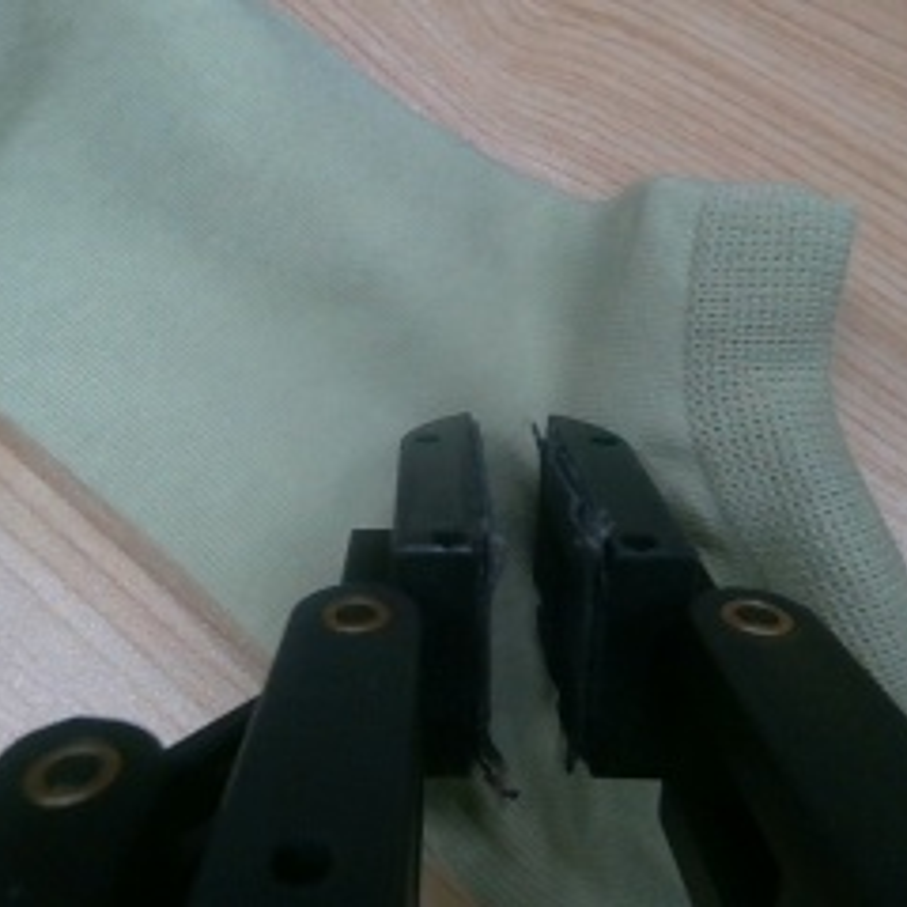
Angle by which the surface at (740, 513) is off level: 46 degrees
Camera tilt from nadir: 17 degrees
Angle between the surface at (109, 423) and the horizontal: 6 degrees
